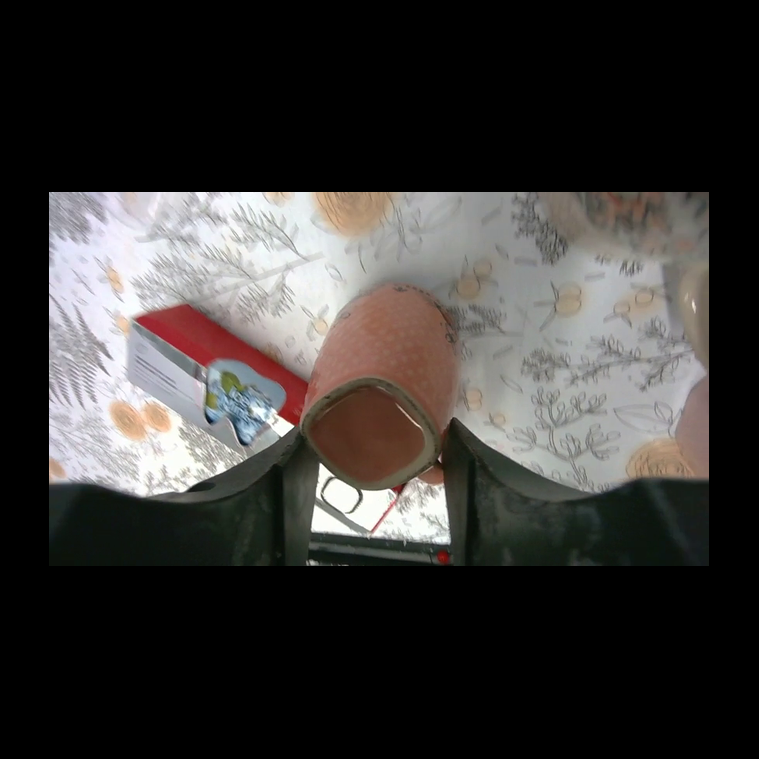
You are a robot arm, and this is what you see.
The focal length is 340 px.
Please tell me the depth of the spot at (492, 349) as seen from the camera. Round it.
About 18 cm
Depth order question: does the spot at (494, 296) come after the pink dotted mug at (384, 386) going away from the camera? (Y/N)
Y
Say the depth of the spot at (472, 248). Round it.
About 16 cm
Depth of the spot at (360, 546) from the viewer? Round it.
About 27 cm
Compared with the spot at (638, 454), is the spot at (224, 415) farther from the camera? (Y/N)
Y
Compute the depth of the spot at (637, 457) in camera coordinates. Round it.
About 18 cm
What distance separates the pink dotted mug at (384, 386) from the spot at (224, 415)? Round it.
About 13 cm
